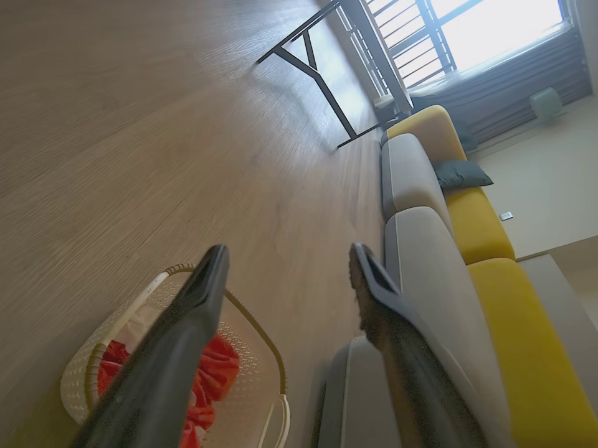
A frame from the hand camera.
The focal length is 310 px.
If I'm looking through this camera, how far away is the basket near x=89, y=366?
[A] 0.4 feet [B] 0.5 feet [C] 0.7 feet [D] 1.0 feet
D
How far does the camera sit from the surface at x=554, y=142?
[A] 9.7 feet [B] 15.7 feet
A
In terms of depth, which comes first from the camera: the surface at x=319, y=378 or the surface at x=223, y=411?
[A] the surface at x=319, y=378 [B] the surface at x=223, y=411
B
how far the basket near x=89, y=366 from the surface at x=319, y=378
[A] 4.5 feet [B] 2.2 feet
B
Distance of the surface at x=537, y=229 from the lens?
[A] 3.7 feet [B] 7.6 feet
B
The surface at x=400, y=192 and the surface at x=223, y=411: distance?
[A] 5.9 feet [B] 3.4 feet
A
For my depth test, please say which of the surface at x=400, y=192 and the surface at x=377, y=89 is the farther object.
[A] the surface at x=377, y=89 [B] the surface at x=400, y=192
A
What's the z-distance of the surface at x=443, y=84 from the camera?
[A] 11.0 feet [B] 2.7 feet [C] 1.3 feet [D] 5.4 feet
A
